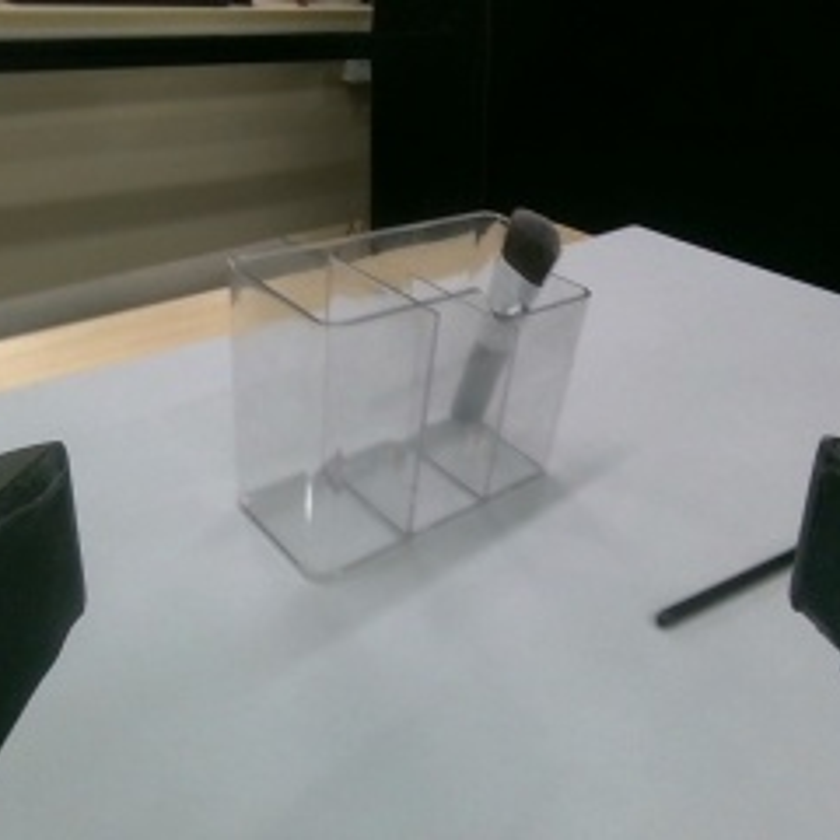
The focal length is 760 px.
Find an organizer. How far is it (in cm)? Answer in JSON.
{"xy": [407, 383], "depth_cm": 24.6}
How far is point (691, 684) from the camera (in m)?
0.24
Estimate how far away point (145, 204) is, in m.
1.53
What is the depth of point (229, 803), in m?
0.20
